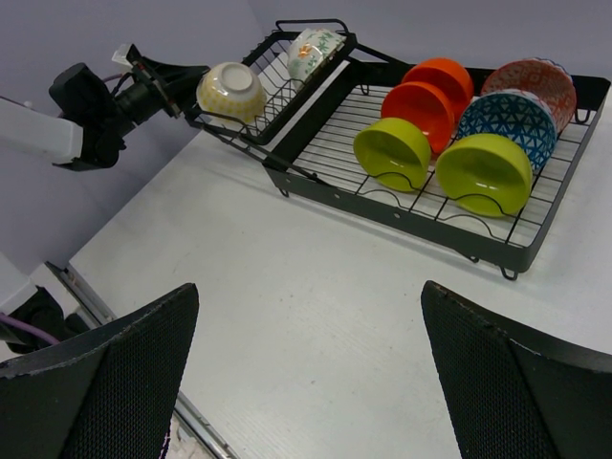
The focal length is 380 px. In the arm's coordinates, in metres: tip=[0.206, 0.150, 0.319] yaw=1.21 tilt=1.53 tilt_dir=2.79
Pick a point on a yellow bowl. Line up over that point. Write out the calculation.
Yellow bowl: pixel (392, 148)
Spot straight below the gripper: (416, 426)
Offset right in the image: about 0.032 m, after correcting for the viewing angle (in raw pixels, the point is left of the landing spot)
Offset up in the image: about 0.333 m
Image right, in the arm's axes = (cos(yaw), sin(yaw)) = (cos(1.21), sin(1.21)) = (0.353, 0.936)
Image up, in the arm's axes = (-sin(yaw), cos(yaw)) = (-0.936, 0.353)
Move = offset right * image right + offset up * image up = 0.032 * (0.353, 0.936) + 0.333 * (-0.936, 0.353) = (-0.300, 0.148) m
New position = tip + move = (0.206, 0.150) + (-0.300, 0.148) = (-0.094, 0.298) m
Distance to move = sqrt((-0.300)^2 + 0.148^2) = 0.335 m
Already lined up (within 0.02 m)? 0.335 >= 0.02, so no
